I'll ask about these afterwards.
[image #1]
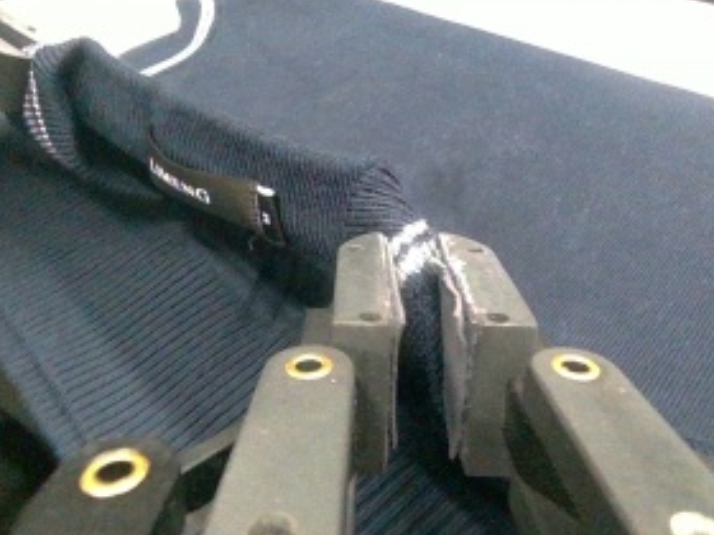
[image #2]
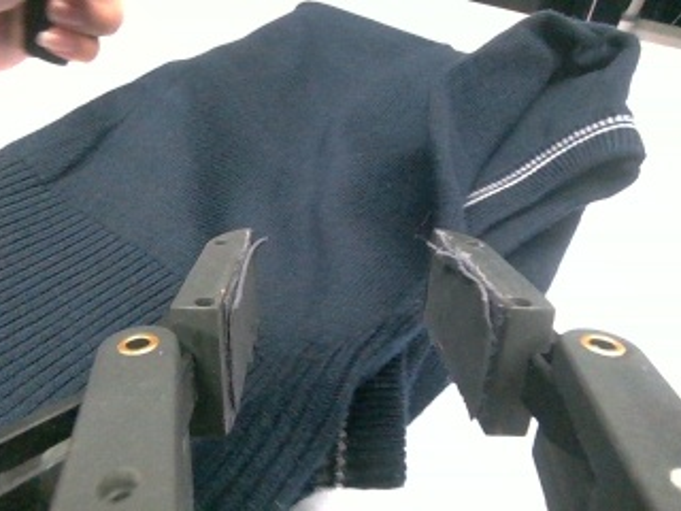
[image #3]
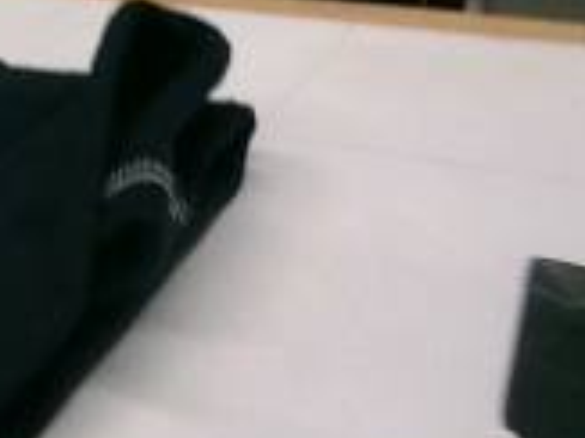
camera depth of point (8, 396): 181mm
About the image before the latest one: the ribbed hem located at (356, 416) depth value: 141mm
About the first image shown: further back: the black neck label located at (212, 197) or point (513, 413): the black neck label located at (212, 197)
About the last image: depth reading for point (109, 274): 219mm
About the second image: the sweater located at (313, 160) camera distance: 233mm
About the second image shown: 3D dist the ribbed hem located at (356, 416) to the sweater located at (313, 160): 134mm
